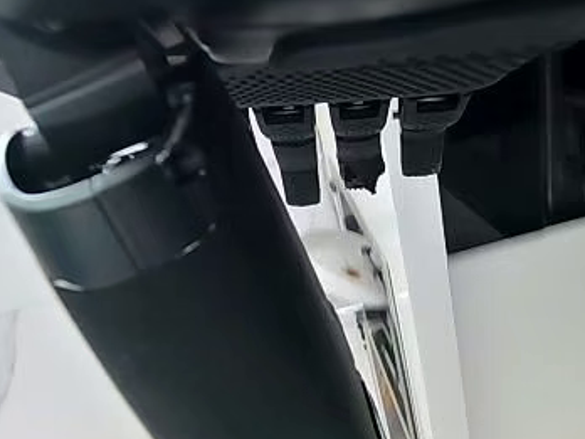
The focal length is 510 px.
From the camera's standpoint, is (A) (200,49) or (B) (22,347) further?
(B) (22,347)

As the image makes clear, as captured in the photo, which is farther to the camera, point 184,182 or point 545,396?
point 545,396

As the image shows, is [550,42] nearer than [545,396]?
Yes

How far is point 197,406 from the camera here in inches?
3.15

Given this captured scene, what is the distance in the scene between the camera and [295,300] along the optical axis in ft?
0.270

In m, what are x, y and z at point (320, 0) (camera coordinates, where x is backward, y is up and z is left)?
(-0.059, 0.025, -0.003)

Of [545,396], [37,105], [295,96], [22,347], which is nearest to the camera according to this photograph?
[37,105]

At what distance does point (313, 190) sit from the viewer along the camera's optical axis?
160 millimetres

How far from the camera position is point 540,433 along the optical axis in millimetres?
586

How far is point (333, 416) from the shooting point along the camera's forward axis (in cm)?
8.9

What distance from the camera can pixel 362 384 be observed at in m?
0.103

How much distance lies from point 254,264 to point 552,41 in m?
0.050

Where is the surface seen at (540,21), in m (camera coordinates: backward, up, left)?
(-0.062, 0.024, -0.030)

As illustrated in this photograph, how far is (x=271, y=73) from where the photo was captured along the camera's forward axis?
0.074 m

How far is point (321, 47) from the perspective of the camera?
66mm

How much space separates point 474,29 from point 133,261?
54 millimetres

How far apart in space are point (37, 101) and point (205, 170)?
23mm

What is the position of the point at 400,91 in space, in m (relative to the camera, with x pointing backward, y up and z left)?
(-0.085, 0.021, -0.018)

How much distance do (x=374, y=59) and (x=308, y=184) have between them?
8.9cm

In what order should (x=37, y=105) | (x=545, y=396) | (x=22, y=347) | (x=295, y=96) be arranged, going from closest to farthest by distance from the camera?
1. (x=37, y=105)
2. (x=295, y=96)
3. (x=545, y=396)
4. (x=22, y=347)

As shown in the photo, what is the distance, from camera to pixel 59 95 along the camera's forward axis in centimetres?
6.5

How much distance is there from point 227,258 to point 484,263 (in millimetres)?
466
